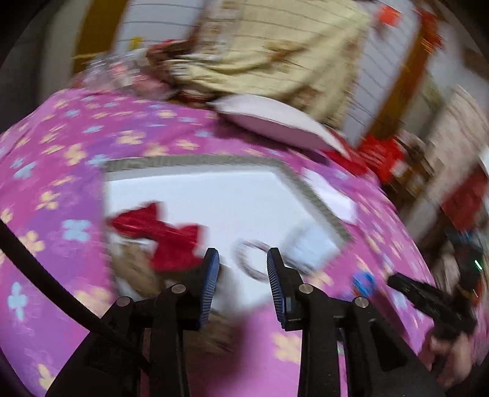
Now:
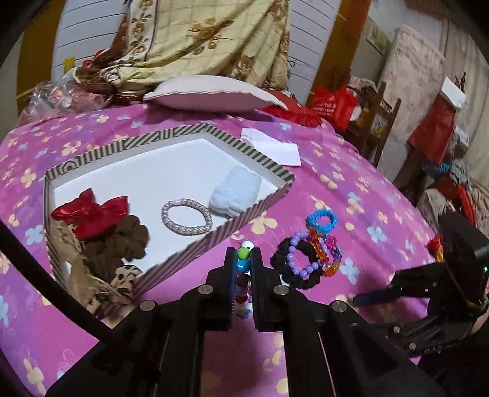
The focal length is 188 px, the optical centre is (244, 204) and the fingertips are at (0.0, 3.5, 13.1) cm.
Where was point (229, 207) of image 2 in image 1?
[304, 263]
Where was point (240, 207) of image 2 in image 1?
[313, 265]
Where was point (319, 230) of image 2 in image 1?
[360, 291]
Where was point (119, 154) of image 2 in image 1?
[188, 167]
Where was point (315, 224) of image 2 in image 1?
[358, 285]
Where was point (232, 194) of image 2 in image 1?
[308, 250]
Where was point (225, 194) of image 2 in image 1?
[303, 250]
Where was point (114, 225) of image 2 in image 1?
[191, 258]
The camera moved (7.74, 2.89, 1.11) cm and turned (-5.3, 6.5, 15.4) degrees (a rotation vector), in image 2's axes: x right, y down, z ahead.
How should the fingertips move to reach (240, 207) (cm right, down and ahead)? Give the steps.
Match in image 1: (313, 265)
Lens distortion: too large to triangulate
Depth by eye ~ 21.2 cm
Right of the camera = (x - centre x) * depth / focal length = (240 - 244) * 21.2 / 188 = -0.5 cm
Down from the camera = (y - centre y) * depth / focal length = (207 - 204) * 21.2 / 188 = 0.3 cm
From the fingertips = (right, down, depth) - fingertips = (-0.5, 0.3, 21.2) - (0.0, 3.5, 13.1) = (-0.5, -3.2, 8.1) cm
Would closing now pinch that exact spot? no
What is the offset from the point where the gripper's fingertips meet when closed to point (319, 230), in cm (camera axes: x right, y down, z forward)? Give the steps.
Match in image 1: (360, 291)
Lens distortion: too large to triangulate
Depth by eye ~ 24.1 cm
Right of the camera ~ 10.3 cm
Down from the camera ~ 3.5 cm
From the fingertips = (right, down, depth) - fingertips = (10.3, 3.5, 24.1) - (0.0, 3.5, 13.1) = (10.3, 0.0, 11.0) cm
Would closing now pinch that exact spot? no
